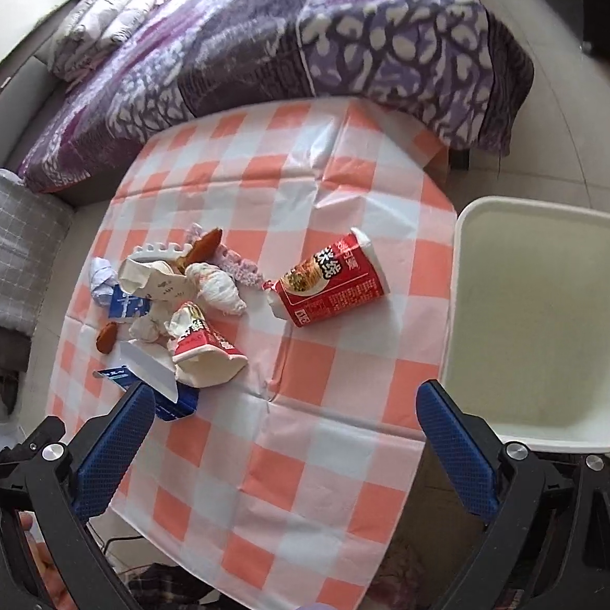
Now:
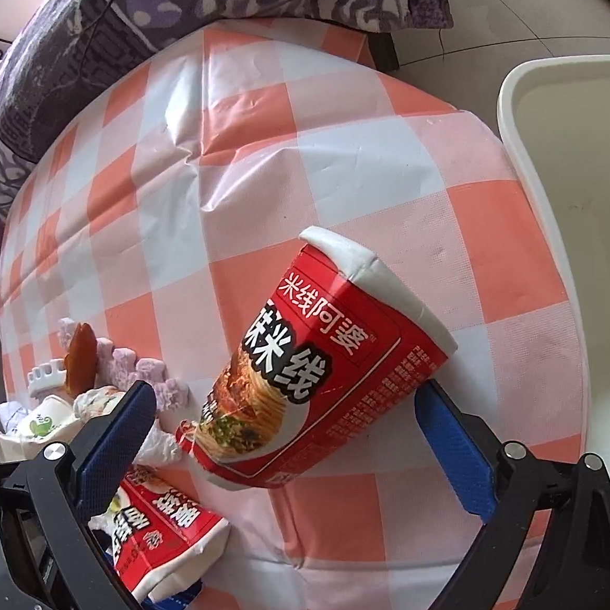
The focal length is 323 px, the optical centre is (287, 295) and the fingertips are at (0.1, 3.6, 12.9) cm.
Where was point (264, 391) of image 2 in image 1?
[316, 269]
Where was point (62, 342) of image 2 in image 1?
[187, 235]
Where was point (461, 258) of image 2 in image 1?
[409, 267]
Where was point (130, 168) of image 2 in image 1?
[281, 166]
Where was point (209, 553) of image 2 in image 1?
[227, 370]
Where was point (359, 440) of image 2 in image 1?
[336, 321]
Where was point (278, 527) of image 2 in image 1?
[273, 368]
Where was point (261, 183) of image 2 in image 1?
[344, 206]
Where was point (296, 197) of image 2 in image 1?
[356, 218]
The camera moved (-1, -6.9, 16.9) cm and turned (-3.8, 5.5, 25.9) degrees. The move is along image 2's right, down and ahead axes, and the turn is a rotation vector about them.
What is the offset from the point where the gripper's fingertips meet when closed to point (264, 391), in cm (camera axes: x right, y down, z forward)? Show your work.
Same point in image 1: (316, 269)
Lens distortion: small
With the camera's turn undone = (316, 269) rotated by (3.8, -5.5, -25.9) degrees = (267, 245)
Shift in y = 245 - 391 = -146 px
Pixels from centre = 245 - 295 = -50 px
Depth = (focal length * move down - pixels from centre * move ahead) / shift = (323 * (-6.9) - (-50) * 16.9) / (-146) = (-2228.7 - (-845)) / (-146) = -1383.7 / (-146) = 9.5 cm
Right of the camera = (x - centre x) * depth / focal length = (264 - 287) * 9.5 / 323 = -0.7 cm
Down from the camera = (y - centre y) * depth / focal length = (391 - 295) * 9.5 / 323 = 2.8 cm
From the fingertips = (right, down, depth) - fingertips = (-0.7, 2.8, 9.5) - (0.1, 3.6, 12.9) = (-0.8, -0.8, -3.4) cm
Between the fingers? maybe
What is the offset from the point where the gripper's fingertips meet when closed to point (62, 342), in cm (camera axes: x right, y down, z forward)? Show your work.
Same point in image 1: (187, 235)
Lens distortion: too large to triangulate
Depth by eye ~ 21.8 cm
Right of the camera ~ -18.7 cm
Down from the camera ~ 3.9 cm
From the fingertips = (right, down, depth) - fingertips = (-18.7, 3.9, 21.8) - (0.1, 3.6, 12.9) = (-18.8, 0.3, 8.9) cm
Between the fingers? no
